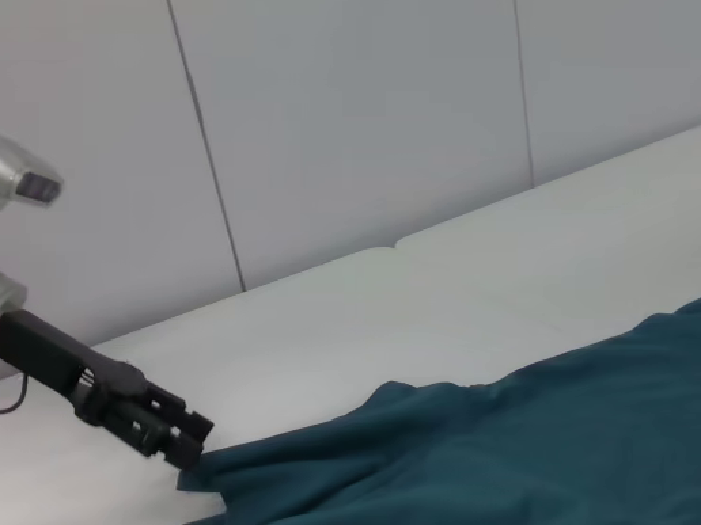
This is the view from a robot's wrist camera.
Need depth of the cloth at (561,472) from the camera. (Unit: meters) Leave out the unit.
0.500
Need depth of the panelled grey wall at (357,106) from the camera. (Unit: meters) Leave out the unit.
0.854
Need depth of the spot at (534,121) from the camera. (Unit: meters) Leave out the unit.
0.967
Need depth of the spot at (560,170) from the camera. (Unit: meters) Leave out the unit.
1.010
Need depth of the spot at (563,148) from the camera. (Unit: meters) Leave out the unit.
1.000
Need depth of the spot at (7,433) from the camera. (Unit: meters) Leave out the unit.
0.680
